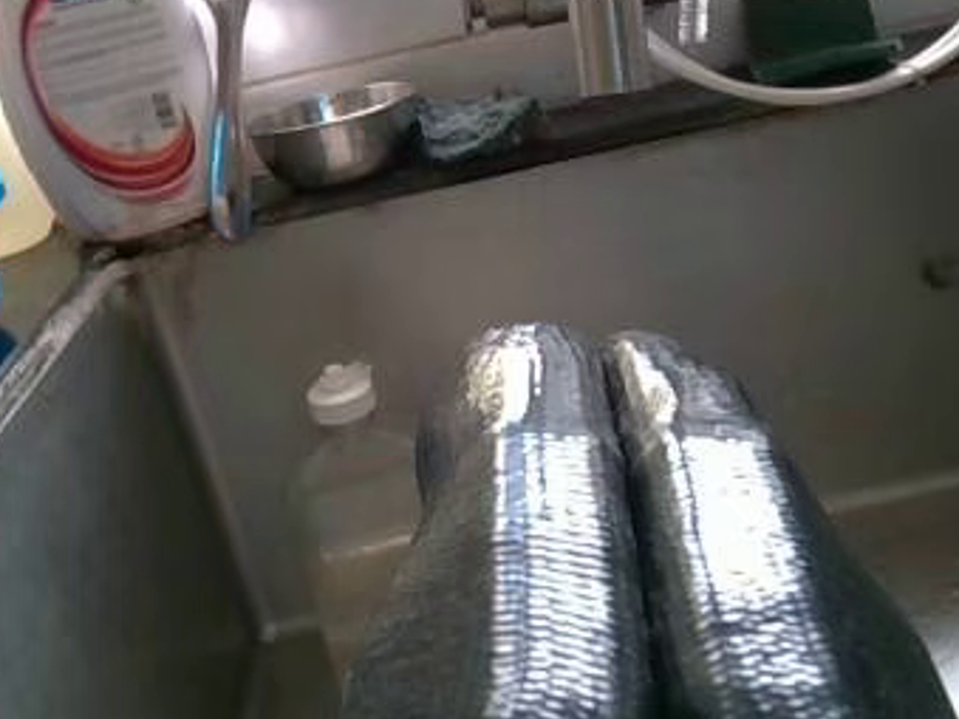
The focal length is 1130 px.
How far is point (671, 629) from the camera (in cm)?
6.1
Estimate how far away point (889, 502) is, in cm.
60.7
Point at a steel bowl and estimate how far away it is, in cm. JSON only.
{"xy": [340, 137], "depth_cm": 52.3}
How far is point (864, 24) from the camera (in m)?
0.56
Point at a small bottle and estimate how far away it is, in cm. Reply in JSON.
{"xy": [94, 43], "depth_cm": 49.9}
